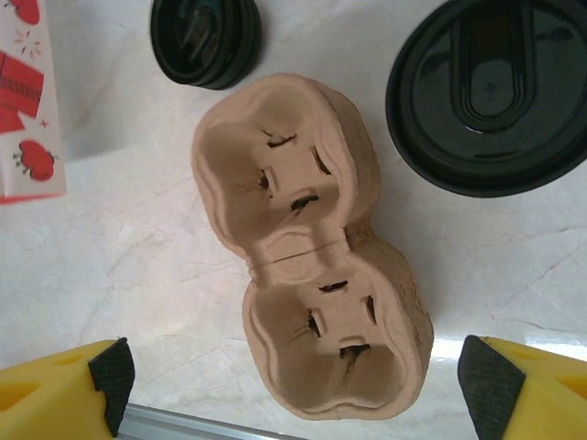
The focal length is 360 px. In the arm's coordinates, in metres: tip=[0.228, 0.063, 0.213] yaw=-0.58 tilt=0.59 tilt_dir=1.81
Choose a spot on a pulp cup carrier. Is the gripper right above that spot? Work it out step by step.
Pulp cup carrier: pixel (307, 247)
Going straight down, the gripper lands at: (388, 269)
Gap right in the image ≈ -0.045 m
Gap up in the image ≈ 0.011 m
Image right, in the arm's axes = (cos(yaw), sin(yaw)) = (cos(-0.58), sin(-0.58)) = (0.836, -0.548)
Image up, in the arm's axes = (-sin(yaw), cos(yaw)) = (0.548, 0.836)
Move = gap right * image right + gap up * image up = -0.045 * (0.836, -0.548) + 0.011 * (0.548, 0.836) = (-0.032, 0.034) m
Goal = tip + move = (0.228, 0.063) + (-0.032, 0.034) = (0.196, 0.097) m
Distance to move = sqrt((-0.032)^2 + 0.034^2) = 0.047 m
Lined up (within 0.02 m)? 0.047 >= 0.02, so no
